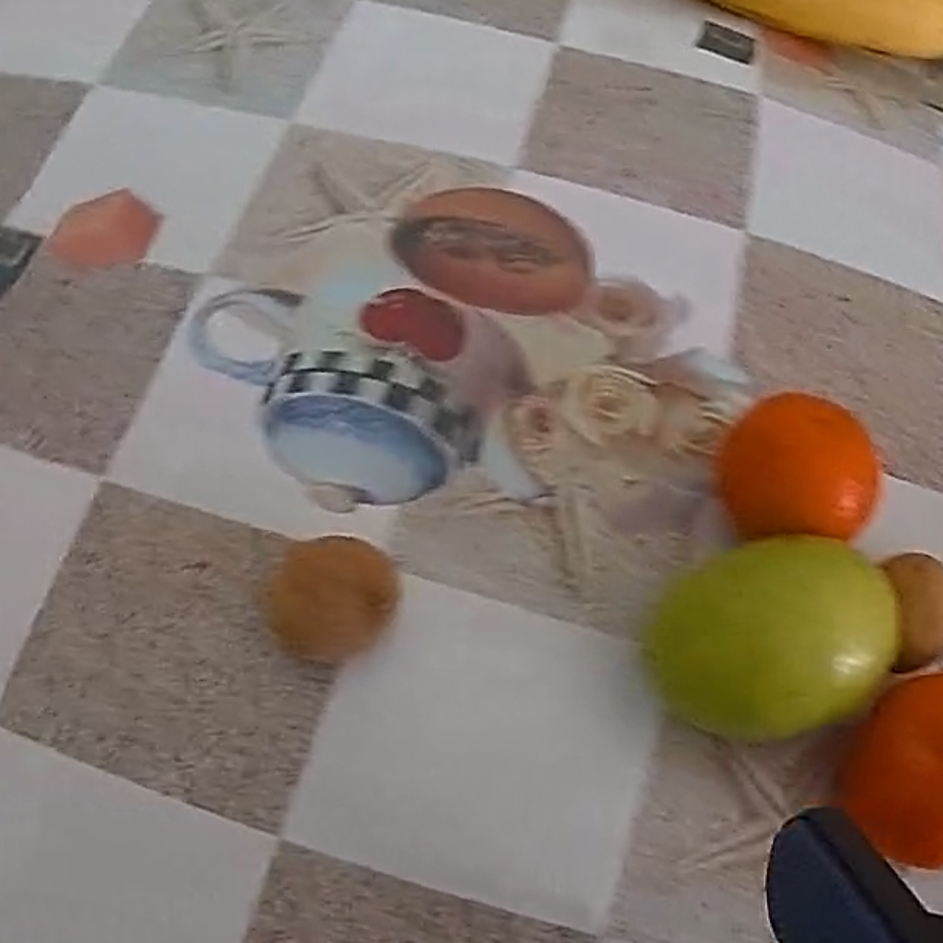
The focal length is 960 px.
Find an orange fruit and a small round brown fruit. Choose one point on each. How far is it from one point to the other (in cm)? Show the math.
Orange fruit: pixel (939, 761), depth ~ 15.1 cm
Small round brown fruit: pixel (332, 593), depth ~ 18.0 cm
Offset across the image ~ 11.7 cm
Depth offset = 18.0 - 15.1 = 2.9 cm
Total distance = sqrt(offset across the image**2 + depth offset**2) = sqrt(11.7**2 + 2.9**2) = 12.1 cm
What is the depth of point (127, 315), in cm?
23.2
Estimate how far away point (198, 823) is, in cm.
18.0
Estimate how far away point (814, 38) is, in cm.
27.4
